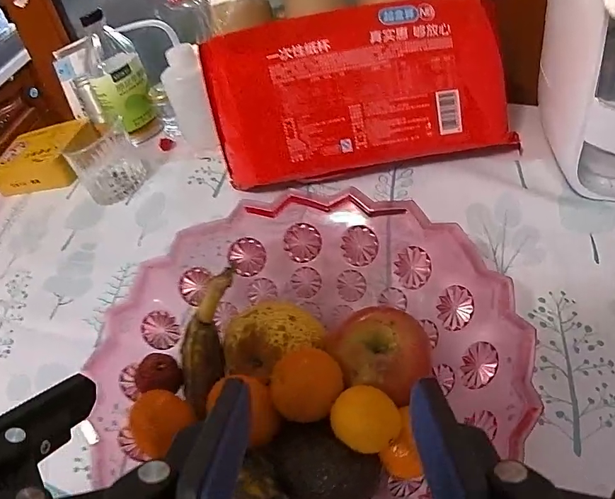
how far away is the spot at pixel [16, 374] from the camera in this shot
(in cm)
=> 34.4 centimeters
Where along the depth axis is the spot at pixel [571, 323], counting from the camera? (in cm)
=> 28.1 centimeters
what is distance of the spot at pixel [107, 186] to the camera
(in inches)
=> 18.3 inches
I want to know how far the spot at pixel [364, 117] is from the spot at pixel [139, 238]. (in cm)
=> 25.5 centimeters
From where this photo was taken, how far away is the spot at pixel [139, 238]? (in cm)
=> 42.9 centimeters
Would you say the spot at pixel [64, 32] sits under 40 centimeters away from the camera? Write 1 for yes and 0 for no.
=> 0
